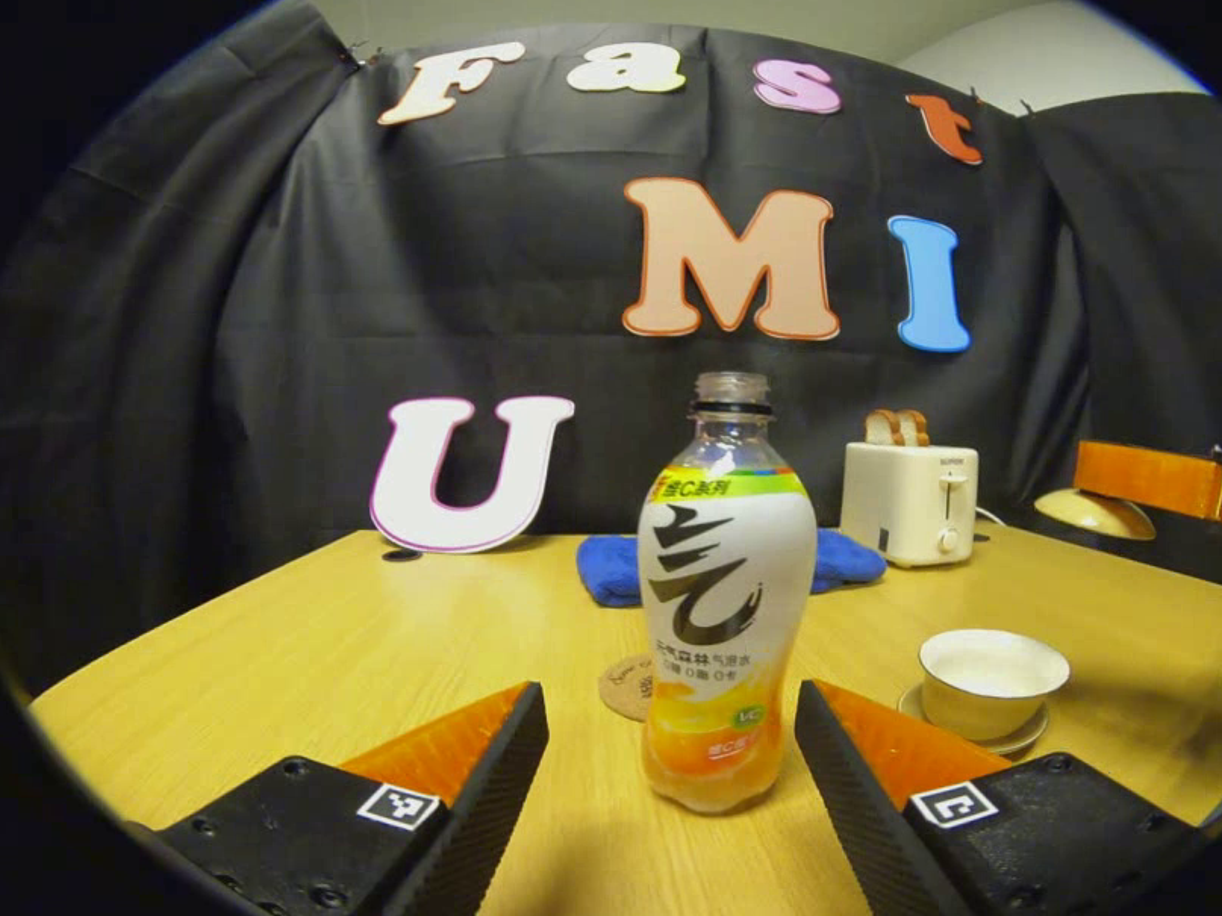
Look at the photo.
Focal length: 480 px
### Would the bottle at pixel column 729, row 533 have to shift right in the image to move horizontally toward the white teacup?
Yes.

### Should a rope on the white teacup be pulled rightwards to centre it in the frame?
No.

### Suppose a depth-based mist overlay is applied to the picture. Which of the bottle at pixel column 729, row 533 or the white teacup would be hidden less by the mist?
The bottle.

